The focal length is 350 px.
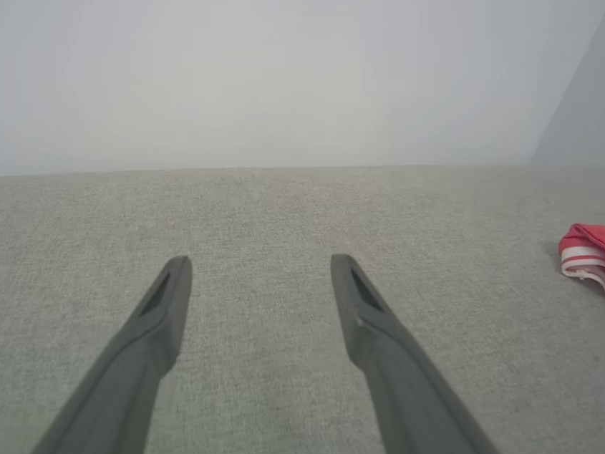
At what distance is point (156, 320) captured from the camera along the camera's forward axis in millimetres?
77

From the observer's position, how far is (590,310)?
0.767ft

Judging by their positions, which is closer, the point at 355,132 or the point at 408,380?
the point at 408,380

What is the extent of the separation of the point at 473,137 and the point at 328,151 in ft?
0.894

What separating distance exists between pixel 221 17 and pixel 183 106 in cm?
12.6

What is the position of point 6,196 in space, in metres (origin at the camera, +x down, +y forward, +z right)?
(-0.027, 0.281, -0.259)

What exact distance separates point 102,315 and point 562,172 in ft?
1.693

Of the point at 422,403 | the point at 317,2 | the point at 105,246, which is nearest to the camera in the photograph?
the point at 422,403

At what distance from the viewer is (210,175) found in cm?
34.1

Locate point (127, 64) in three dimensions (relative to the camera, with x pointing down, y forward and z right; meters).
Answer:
(-0.215, 0.440, -0.228)

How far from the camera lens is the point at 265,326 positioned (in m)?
0.190

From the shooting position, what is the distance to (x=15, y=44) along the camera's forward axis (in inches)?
15.37

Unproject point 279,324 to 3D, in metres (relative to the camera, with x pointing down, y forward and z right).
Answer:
(0.054, 0.192, -0.012)

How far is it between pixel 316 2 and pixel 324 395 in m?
0.481

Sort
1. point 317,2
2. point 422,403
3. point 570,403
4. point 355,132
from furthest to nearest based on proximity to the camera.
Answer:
1. point 355,132
2. point 317,2
3. point 570,403
4. point 422,403

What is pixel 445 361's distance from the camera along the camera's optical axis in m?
0.187

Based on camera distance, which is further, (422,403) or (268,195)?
(268,195)

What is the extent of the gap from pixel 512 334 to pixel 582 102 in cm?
68.1

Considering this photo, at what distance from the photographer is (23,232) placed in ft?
0.768

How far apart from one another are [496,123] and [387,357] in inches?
27.59

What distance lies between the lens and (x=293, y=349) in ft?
0.595

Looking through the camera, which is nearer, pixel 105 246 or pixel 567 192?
pixel 105 246

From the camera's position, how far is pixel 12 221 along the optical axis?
9.61 inches
